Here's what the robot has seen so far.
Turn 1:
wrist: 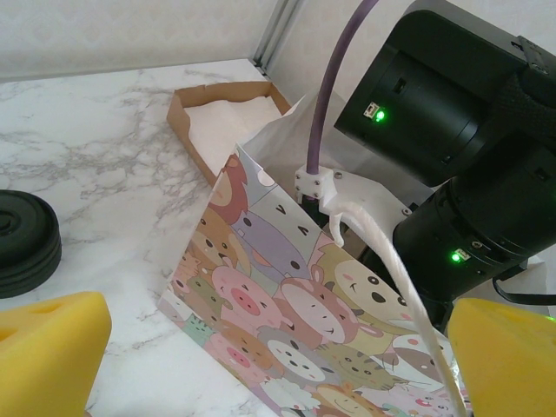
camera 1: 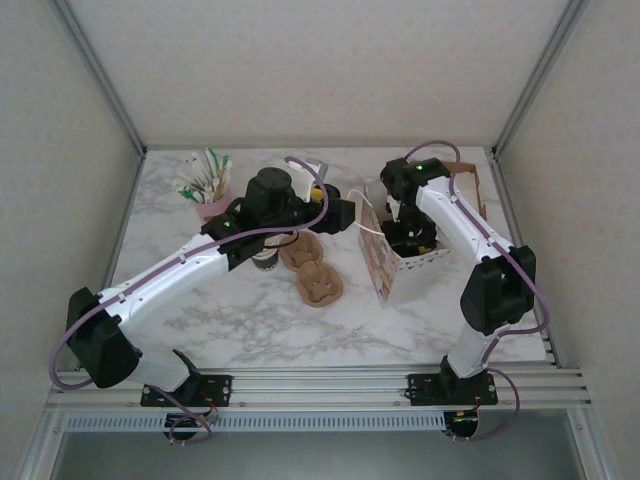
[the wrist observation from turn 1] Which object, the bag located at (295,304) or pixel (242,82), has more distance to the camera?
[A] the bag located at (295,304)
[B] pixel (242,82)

B

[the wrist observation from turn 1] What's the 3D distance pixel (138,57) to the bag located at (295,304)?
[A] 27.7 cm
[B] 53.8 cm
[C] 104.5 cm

B

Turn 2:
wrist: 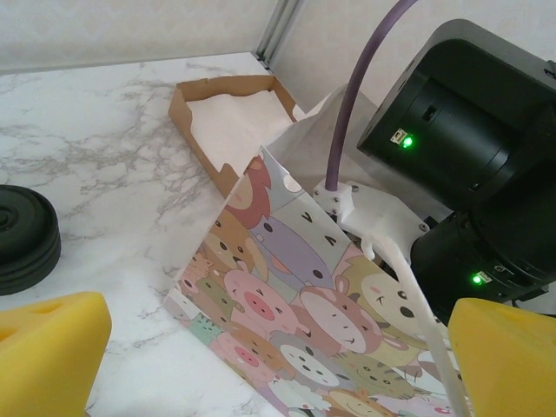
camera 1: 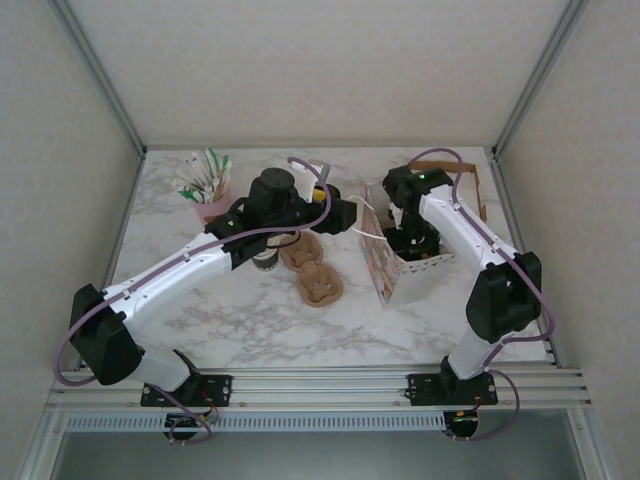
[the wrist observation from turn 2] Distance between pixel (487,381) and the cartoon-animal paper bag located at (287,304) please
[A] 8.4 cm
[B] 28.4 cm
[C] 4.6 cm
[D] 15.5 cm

D

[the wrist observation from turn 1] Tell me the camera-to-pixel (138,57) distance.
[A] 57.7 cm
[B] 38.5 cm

A

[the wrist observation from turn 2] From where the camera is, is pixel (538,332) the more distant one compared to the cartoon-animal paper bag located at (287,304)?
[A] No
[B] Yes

A

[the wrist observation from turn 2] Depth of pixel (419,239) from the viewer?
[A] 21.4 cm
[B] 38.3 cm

A

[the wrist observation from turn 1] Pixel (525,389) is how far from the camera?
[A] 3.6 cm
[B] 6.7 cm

B

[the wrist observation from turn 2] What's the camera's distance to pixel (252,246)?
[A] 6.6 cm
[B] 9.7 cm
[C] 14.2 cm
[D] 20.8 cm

D

